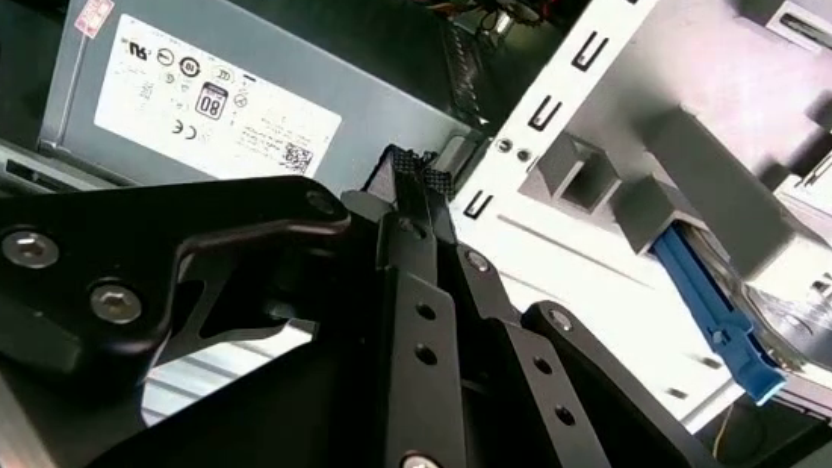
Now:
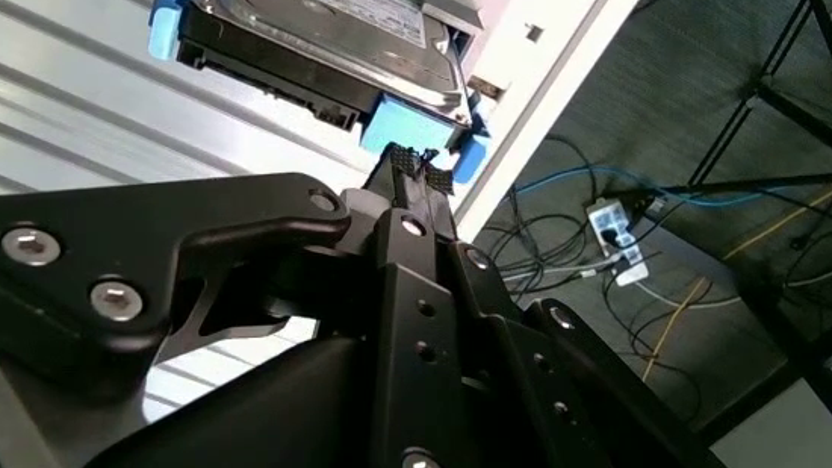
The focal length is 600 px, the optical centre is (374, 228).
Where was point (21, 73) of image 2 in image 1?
hidden
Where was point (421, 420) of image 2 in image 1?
on the gripper
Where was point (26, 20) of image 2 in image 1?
hidden
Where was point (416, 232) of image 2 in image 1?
moved
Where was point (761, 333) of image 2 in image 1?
hidden
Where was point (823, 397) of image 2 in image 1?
out of view
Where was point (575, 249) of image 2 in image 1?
hidden
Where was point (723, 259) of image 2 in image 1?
hidden
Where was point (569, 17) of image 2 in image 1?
out of view
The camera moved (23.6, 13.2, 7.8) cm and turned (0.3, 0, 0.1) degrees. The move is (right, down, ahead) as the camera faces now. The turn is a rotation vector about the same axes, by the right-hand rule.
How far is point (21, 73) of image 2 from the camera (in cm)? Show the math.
Same point in image 1: hidden, so can't triangulate
Depth by eye: about 35.8 cm
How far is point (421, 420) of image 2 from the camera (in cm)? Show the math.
Same point in image 1: it moves with the camera, so can't triangulate
Depth by eye: about 7.2 cm
